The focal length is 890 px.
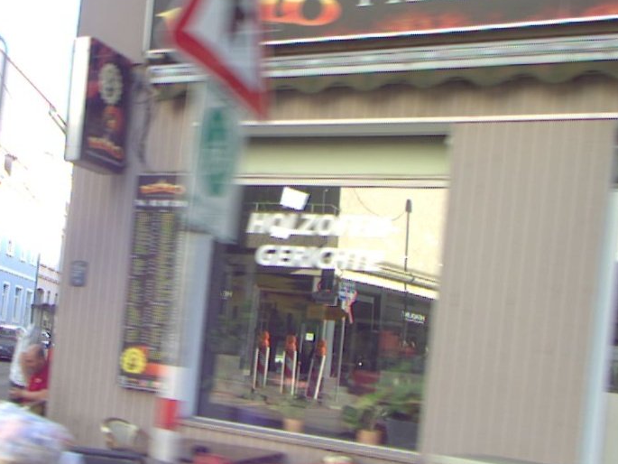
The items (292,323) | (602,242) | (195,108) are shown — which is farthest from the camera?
(292,323)

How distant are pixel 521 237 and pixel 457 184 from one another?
534 mm

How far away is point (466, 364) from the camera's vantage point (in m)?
6.21

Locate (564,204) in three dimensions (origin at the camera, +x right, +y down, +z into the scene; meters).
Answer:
(1.56, -0.14, 6.16)

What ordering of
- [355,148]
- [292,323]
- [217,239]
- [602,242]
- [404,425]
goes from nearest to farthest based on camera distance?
[217,239] < [602,242] < [404,425] < [355,148] < [292,323]

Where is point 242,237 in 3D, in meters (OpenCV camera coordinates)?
(-0.22, 0.02, 2.93)

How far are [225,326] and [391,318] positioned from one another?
32.2 ft

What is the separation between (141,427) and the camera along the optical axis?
687 cm

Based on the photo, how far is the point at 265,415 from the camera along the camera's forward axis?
703cm

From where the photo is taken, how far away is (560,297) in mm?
6090

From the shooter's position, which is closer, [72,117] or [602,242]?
[602,242]

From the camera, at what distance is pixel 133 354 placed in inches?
272

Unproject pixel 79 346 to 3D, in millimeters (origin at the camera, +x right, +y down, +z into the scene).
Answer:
(-1892, 897, 7188)

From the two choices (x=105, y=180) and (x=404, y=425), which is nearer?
(x=404, y=425)

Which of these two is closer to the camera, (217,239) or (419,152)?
(217,239)

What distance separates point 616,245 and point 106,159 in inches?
144

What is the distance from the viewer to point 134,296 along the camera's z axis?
274 inches

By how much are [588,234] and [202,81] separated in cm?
391

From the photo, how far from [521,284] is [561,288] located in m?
0.23

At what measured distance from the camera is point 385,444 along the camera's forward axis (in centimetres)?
726

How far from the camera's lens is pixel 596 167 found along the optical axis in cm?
615

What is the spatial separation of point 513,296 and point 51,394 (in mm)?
3701

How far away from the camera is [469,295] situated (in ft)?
20.6
